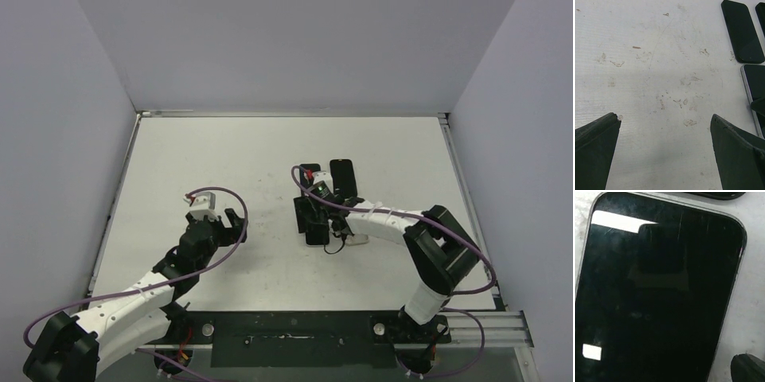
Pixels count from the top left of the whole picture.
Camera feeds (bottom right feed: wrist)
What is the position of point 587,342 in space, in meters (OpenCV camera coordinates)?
(-0.040, 0.027, 0.148)

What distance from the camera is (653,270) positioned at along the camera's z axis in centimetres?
14.6

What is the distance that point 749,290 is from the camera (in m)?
0.155

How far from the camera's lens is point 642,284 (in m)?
0.146

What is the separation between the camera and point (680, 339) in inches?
5.92

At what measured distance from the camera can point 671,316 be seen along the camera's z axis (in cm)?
14.9

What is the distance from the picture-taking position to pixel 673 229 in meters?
0.144

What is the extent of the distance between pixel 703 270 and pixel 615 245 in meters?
0.041

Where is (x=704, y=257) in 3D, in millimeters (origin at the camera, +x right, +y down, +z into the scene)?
(15, -13, 146)

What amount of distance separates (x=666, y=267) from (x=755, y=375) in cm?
6.1

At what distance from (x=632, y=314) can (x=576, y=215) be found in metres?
0.052

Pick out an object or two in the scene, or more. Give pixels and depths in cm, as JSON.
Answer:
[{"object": "phone", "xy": [645, 341], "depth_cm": 15.0}]

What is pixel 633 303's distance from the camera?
14.7 cm

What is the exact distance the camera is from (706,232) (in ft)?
0.474

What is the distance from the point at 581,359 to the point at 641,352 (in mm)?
29
